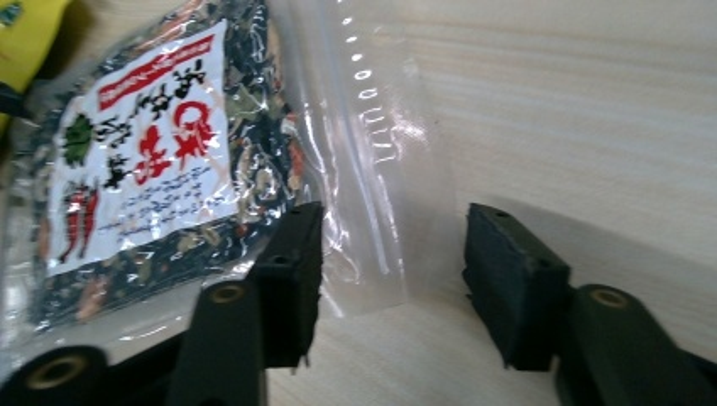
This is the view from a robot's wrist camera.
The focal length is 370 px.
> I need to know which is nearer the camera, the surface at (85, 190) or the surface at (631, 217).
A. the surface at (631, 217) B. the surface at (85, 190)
A
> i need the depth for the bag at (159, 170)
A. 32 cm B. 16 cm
B
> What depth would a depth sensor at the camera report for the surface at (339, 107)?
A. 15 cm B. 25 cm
A
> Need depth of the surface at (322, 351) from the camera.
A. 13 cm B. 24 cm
A
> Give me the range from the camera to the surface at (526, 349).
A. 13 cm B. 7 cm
B
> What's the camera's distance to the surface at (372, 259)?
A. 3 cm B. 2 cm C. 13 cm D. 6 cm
C
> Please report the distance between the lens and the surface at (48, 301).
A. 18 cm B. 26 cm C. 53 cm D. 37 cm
A
